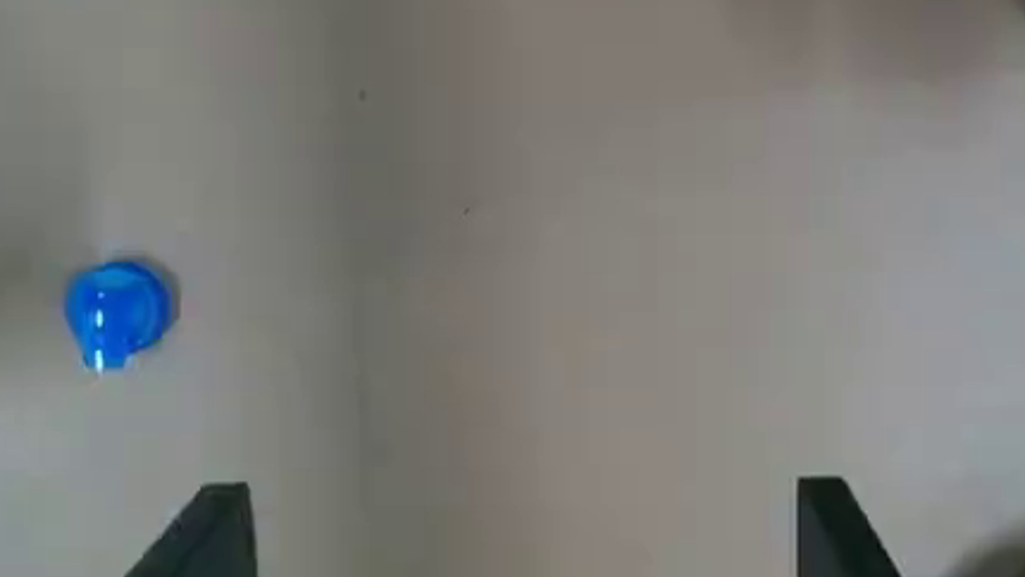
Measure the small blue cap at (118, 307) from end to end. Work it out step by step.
Real size ≈ 6.2 cm
Edges: (100, 266), (137, 351)
Size in the image = √((137 - 100)² + (351 - 266)²) = 93 px
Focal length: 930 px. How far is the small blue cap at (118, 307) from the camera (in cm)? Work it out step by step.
Depth = focal length · real size / size in the image = 930 · 6.2 / 93 = 62.0 cm
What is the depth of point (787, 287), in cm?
62.4
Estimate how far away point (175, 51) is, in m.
0.620
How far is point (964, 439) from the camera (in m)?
0.625
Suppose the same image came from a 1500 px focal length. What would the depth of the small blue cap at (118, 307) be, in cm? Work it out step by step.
Depth = focal length · real size / size in the image = 1500 · 6.2 / 93 = 100.0 cm
